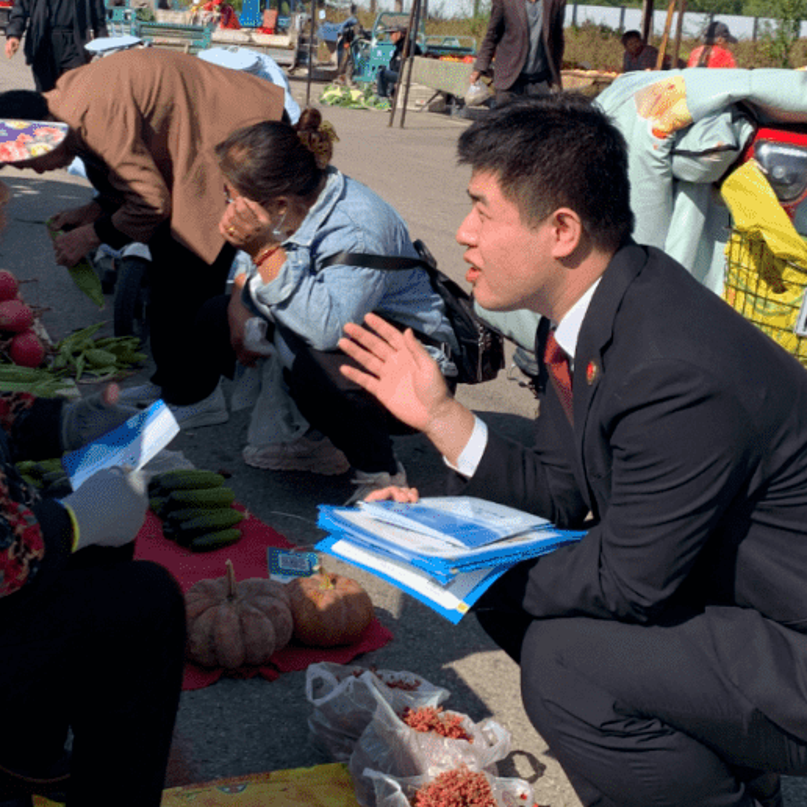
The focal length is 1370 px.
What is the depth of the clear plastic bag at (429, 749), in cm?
309.0
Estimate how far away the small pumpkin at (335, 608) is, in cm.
393.8
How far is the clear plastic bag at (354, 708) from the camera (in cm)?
332.0
